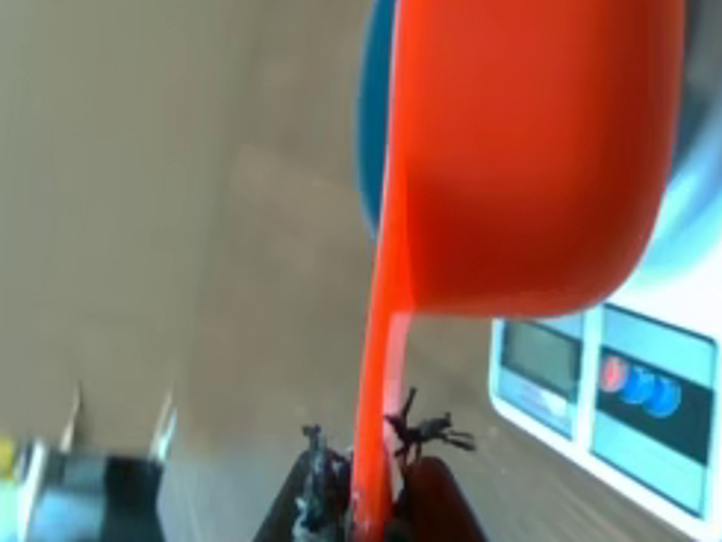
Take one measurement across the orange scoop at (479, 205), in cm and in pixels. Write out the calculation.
Physical size ≈ 2.9 cm
Edge pixels: (384, 196), (653, 223)
Size in pixels = √((653 - 384)² + (223 - 196)²) = 270 px
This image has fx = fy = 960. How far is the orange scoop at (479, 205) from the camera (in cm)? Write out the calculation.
Distance = focal length × physical size / size in pixels = 960 × 2.9 / 270 = 10.3 cm
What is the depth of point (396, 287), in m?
0.092
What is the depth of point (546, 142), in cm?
9.3
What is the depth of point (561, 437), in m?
0.364
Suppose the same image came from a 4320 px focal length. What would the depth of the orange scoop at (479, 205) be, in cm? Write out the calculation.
Distance = focal length × physical size / size in pixels = 4320 × 2.9 / 270 = 46.4 cm
